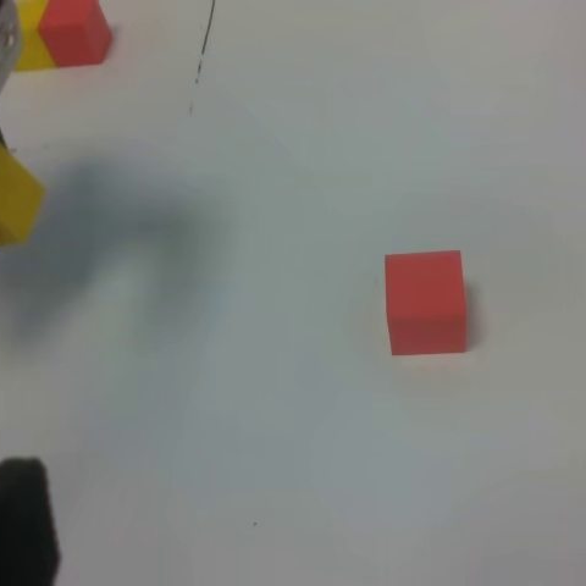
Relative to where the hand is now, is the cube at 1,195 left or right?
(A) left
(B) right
A
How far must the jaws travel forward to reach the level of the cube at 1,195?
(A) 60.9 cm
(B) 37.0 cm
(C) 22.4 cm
C
